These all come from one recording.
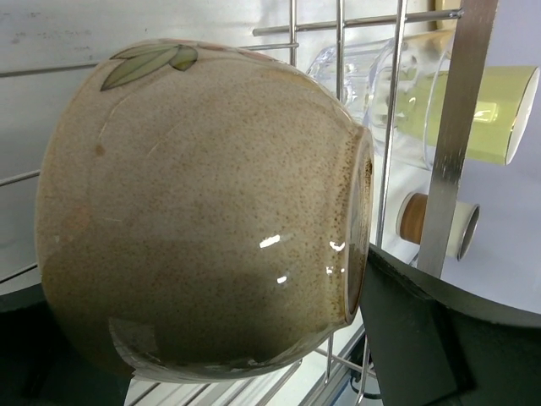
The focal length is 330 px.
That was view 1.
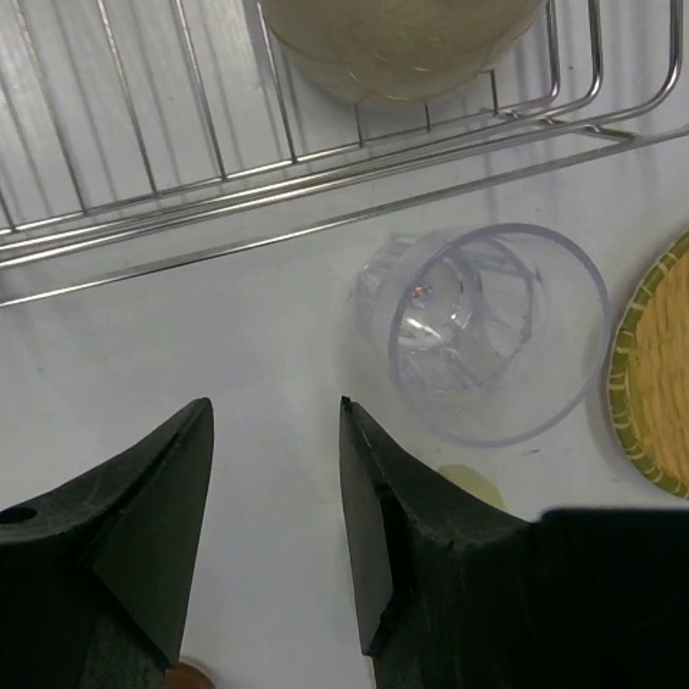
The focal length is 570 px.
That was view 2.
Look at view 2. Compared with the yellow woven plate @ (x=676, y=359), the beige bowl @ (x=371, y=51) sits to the left in the photo.
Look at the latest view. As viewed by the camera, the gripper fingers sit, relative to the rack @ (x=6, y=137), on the right.
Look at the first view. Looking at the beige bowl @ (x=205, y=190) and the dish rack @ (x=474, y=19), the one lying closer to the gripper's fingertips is the beige bowl.
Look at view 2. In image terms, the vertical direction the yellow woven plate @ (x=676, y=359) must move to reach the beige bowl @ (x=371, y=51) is up.
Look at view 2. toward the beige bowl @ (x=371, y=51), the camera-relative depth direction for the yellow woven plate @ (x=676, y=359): closer
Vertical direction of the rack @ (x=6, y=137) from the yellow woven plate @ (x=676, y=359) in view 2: up
